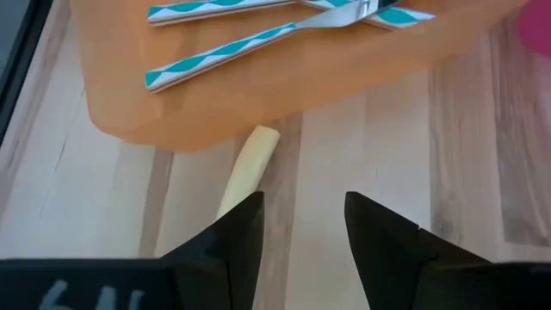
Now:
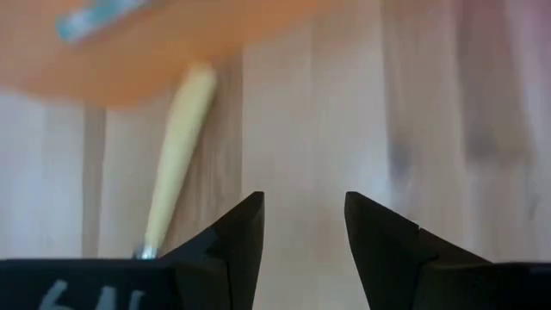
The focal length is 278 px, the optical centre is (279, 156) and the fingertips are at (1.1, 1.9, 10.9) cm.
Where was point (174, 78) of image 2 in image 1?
[240, 132]
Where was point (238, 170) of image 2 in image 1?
[289, 221]
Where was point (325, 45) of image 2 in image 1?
[377, 115]
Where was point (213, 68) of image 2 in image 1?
[276, 127]
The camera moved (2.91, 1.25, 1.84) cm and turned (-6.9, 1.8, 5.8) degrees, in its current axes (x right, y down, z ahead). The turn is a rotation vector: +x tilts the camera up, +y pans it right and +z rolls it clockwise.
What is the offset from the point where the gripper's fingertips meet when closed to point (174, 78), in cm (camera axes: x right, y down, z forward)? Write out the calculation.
Match in image 1: (240, 132)
Lens distortion: small
Without the rotation = (240, 132) rotated by (6.9, -1.8, -5.8) degrees = (226, 102)
Shift in x = 226 − 174 = 52 px
Pixels from centre = 226 − 279 = -53 px
Depth = (focal length × move right − pixels from centre × move ahead) / shift = (278 × 2.91 − (-53) × 1.84) / 52 = (808.98 − (-97.52)) / 52 = 906.5 / 52 = 17.4 cm
Right of the camera = (x − centre x) × depth / focal length = (174 − 279) × 17.4 / 278 = -6.6 cm
Down from the camera = (y − centre y) × depth / focal length = (78 − 156) × 17.4 / 278 = -4.9 cm
Offset = (right, down, depth) − fingertips = (-6.6, -4.9, 17.4) − (1.1, 1.9, 10.9) = (-7.7, -6.8, 6.5) cm
If I closed now, would that point be between the fingertips? no
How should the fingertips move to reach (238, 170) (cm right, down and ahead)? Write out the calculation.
Match in image 1: (289, 221)
Lens distortion: small
Without the rotation = (289, 221) rotated by (6.9, -1.8, -5.8) degrees = (285, 186)
Shift in x = 285 − 238 = 47 px
Pixels from centre = 285 − 279 = 6 px
Depth = (focal length × move right − pixels from centre × move ahead) / shift = (278 × 2.91 − 6 × 1.84) / 47 = (808.98 − 11.04) / 47 = 797.94 / 47 = 17.0 cm
Right of the camera = (x − centre x) × depth / focal length = (238 − 279) × 17.0 / 278 = -2.5 cm
Down from the camera = (y − centre y) × depth / focal length = (170 − 156) × 17.0 / 278 = 0.9 cm
Offset = (right, down, depth) − fingertips = (-2.5, 0.9, 17.0) − (1.1, 1.9, 10.9) = (-3.6, -1.0, 6.1) cm
If I closed now, would that point be between the fingertips? no
